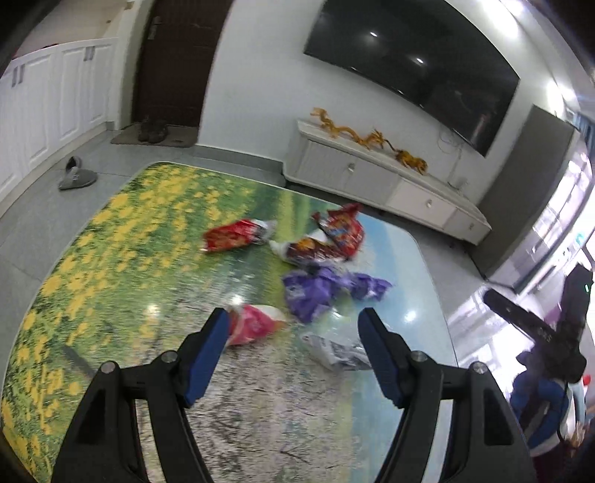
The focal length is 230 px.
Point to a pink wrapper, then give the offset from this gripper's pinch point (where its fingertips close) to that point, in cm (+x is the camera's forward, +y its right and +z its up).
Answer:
(253, 327), offset (6.8, -3.8, -3.6)

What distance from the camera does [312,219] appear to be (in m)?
0.387

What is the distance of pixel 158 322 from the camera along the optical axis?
0.188m

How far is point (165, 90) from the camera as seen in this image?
4.728 feet

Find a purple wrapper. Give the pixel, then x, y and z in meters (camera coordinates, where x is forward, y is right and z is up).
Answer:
(319, 292), at (0.222, 0.025, -0.041)

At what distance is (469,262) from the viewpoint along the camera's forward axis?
64.66 inches

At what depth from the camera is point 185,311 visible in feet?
0.683

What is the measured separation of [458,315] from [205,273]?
141.8 cm

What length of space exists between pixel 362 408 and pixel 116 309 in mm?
272

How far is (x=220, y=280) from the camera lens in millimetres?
248

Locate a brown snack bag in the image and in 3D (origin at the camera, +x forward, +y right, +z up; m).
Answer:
(312, 250), at (0.241, 0.019, -0.001)

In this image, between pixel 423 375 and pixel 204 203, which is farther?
pixel 204 203

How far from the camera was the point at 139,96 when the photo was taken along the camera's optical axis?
4.667 ft

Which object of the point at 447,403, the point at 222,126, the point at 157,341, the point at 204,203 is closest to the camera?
the point at 157,341

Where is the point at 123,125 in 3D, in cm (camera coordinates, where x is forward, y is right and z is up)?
(145.2, -161.5, 118.5)

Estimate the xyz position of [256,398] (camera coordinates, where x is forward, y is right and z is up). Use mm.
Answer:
(170, -34, -132)

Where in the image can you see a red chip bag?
[343,229]

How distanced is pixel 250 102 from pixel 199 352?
4.722ft

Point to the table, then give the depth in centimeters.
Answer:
(111, 260), 21.0 centimeters

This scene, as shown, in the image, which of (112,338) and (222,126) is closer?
(112,338)

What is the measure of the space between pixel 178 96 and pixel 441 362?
2.347 m

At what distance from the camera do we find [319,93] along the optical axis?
1.116m
